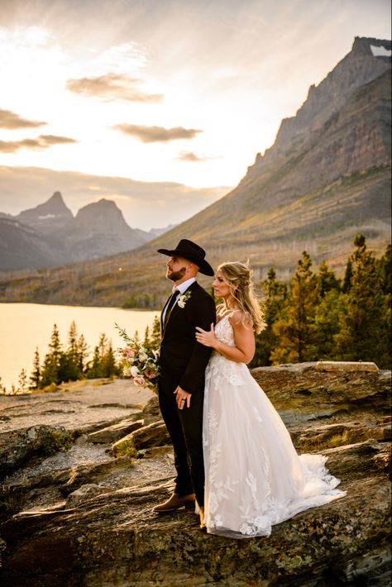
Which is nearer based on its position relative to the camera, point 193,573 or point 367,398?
point 193,573

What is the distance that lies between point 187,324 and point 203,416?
117 cm

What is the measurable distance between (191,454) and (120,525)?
139cm

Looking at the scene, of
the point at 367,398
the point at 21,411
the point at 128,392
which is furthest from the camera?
the point at 128,392

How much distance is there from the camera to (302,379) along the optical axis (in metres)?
14.1

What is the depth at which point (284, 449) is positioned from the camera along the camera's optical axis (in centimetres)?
611

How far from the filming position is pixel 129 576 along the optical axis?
18.1 feet

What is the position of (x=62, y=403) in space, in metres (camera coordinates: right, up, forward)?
(-7.26, -5.95, 24.97)

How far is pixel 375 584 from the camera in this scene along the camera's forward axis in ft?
17.7

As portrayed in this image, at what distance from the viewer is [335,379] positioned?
45.9 ft

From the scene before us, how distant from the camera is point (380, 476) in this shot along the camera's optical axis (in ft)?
20.2

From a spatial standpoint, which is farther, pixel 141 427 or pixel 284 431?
pixel 141 427

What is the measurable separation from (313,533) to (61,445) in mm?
8869

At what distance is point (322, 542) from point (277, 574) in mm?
635

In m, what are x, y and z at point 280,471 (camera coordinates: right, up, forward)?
(1.09, -2.30, 5.93)

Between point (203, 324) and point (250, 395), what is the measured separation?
43.3 inches

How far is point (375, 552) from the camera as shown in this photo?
536 centimetres

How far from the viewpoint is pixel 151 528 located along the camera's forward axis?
5.81 metres

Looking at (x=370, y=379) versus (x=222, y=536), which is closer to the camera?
(x=222, y=536)

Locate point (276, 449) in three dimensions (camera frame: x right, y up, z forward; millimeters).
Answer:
(1047, -2025, 5969)

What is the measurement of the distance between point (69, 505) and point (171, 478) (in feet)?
5.56

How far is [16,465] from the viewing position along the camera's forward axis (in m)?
11.0

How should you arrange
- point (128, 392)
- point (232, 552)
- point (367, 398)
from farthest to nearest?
point (128, 392) > point (367, 398) > point (232, 552)
